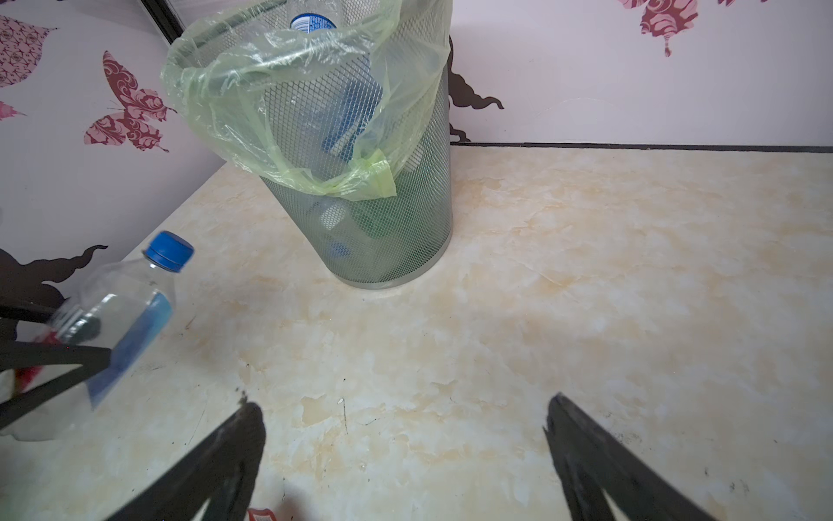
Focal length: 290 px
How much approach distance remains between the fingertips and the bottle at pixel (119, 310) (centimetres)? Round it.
13
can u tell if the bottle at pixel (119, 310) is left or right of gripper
left
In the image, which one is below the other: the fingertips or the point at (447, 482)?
The point at (447, 482)
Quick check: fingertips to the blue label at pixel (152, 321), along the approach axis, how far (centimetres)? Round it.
14
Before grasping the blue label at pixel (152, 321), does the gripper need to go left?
Yes
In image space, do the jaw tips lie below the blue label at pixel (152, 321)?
Yes
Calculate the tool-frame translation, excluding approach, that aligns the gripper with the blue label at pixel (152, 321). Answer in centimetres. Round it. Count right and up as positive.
[-22, -8]
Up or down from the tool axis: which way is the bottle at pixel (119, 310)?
down
